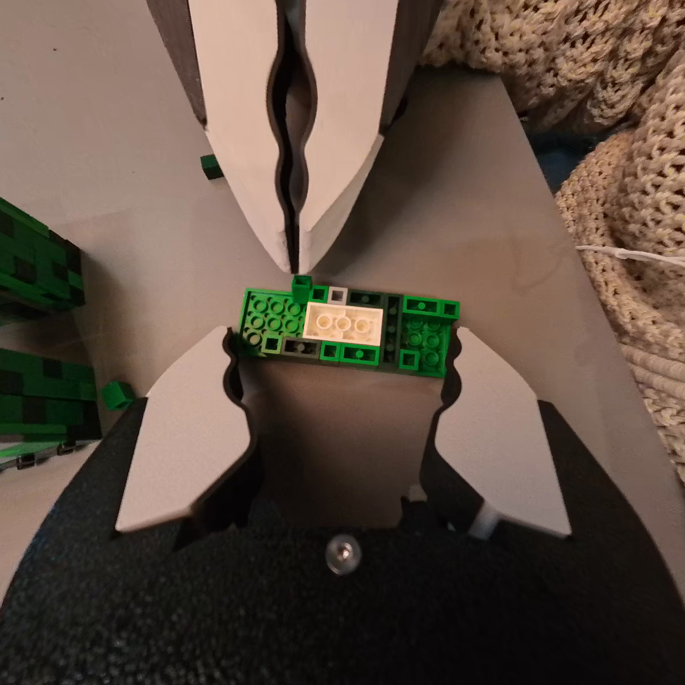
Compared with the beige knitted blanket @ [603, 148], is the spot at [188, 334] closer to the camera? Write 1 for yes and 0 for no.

1

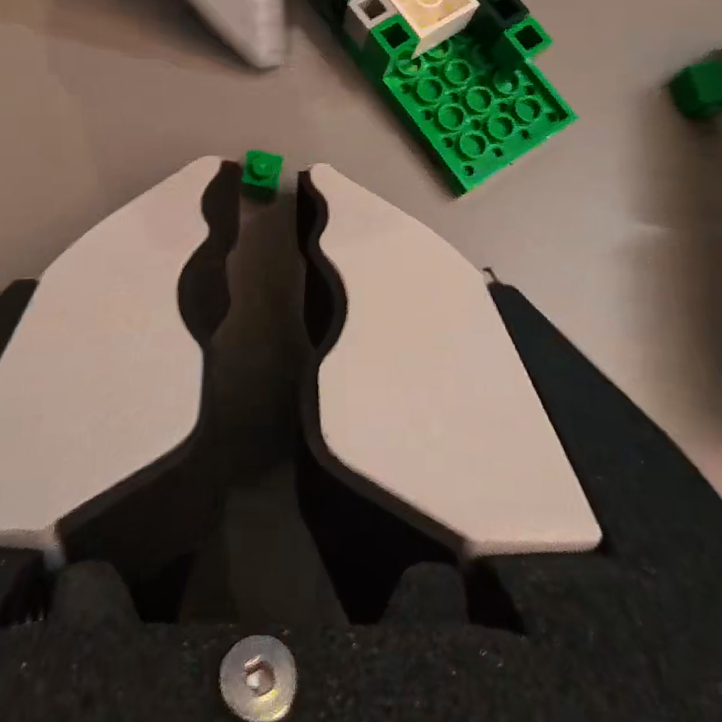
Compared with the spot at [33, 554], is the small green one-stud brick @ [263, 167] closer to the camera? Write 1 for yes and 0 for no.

0

